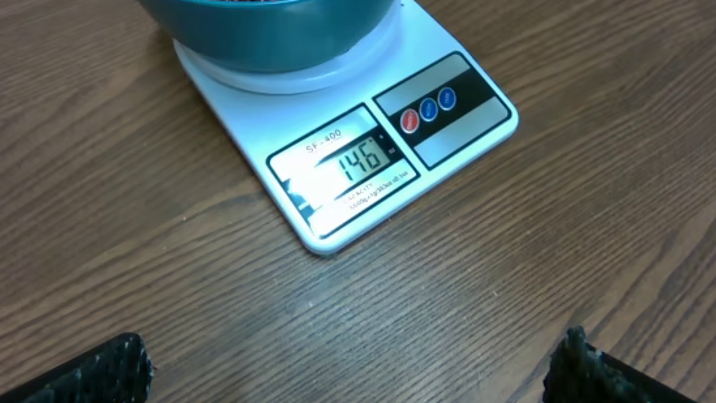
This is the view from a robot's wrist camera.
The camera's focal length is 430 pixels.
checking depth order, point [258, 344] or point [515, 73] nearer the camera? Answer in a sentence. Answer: It's point [258, 344].
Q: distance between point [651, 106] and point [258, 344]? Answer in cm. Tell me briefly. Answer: About 29 centimeters, straight-line.
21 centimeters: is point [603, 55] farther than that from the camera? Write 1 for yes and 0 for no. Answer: 1
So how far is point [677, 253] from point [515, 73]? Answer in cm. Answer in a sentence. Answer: I get 15 centimeters.
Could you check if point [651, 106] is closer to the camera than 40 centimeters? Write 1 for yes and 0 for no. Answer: 1
